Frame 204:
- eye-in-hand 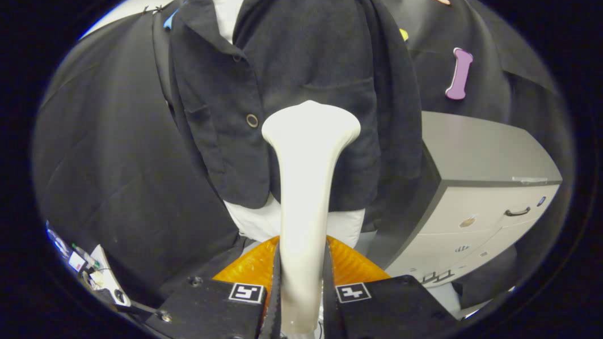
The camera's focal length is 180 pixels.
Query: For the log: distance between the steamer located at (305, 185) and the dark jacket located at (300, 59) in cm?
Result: 19.3 cm
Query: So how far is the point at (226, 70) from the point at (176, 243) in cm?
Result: 125.3 cm
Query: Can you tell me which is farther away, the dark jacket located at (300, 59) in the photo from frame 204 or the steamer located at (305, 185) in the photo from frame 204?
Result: the dark jacket
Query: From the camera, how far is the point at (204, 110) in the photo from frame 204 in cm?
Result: 28.3 cm
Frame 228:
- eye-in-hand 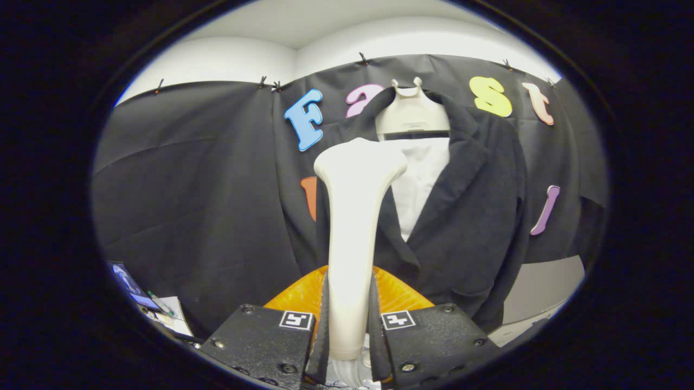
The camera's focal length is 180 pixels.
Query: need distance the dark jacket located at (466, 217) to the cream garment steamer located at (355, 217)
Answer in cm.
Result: 20.5 cm
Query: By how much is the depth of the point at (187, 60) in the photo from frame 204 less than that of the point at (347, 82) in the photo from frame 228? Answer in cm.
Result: 47.8 cm
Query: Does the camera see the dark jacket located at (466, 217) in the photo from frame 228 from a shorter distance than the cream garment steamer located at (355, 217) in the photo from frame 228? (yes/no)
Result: no
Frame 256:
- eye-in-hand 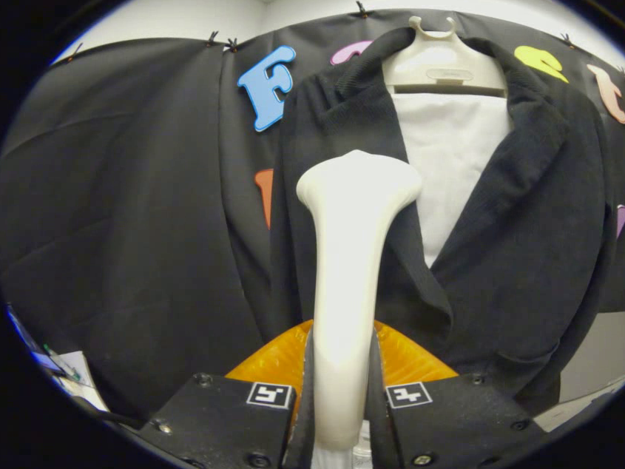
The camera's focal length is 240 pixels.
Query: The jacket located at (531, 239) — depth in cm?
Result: 14.1 cm
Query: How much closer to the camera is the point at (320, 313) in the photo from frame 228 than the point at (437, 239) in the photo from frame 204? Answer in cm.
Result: 21.8 cm
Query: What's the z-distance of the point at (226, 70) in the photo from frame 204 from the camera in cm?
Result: 22.8 cm
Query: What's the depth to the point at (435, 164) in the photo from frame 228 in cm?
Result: 24.9 cm
